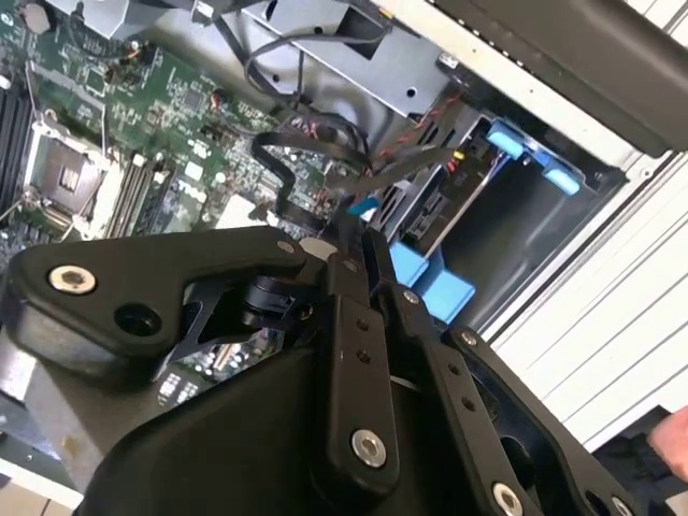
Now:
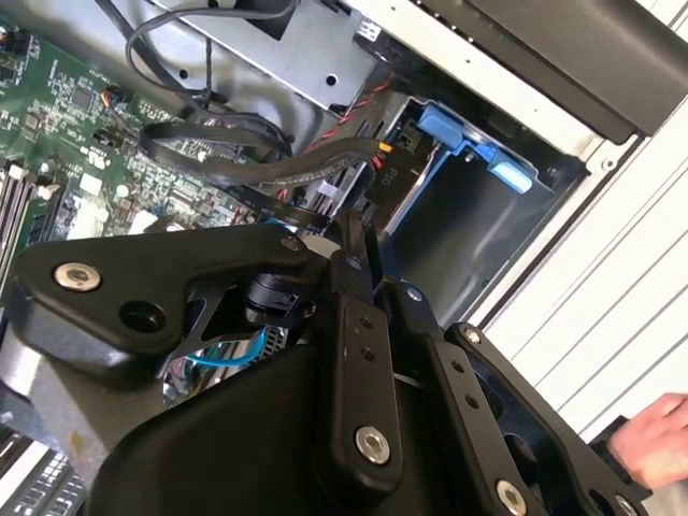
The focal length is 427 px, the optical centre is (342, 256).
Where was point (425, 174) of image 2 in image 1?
[489, 176]
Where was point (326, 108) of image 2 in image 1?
[405, 115]
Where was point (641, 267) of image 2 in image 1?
out of view
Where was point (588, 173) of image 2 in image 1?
[627, 180]
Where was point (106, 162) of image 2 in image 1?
[208, 153]
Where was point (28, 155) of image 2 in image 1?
[146, 145]
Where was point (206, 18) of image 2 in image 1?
[312, 42]
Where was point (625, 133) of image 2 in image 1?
[661, 149]
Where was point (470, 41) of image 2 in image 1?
[534, 75]
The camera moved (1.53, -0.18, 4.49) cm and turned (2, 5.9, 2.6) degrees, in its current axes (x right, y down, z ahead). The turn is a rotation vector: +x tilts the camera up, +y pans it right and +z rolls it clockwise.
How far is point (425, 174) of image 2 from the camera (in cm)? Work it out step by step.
Match in image 1: (489, 176)
Lens distortion: small
With the camera's turn undone = (489, 176) rotated by (-2, -5.9, -2.6) degrees = (437, 188)
Shift in y = 188 - 174 = 14 px
Pixels from centre = 188 - 256 = -68 px
Depth = (focal length * move down - pixels from centre * move ahead) / shift = (427 * (-0.18) - (-68) * 4.49) / 14 = (-76.86 - (-305.32)) / 14 = 228.46 / 14 = 16.3 cm
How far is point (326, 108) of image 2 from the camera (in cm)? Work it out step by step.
Match in image 1: (405, 115)
Lens distortion: small
With the camera's turn undone = (405, 115) rotated by (-2, -5.9, -2.6) degrees = (354, 131)
Shift in x = 354 - 326 = 28 px
Pixels from centre = 354 - 342 = 12 px
Depth = (focal length * move right - pixels from centre * move ahead) / shift = (427 * 1.53 - 12 * 4.49) / 28 = (653.31 - 53.88) / 28 = 599.43 / 28 = 21.4 cm
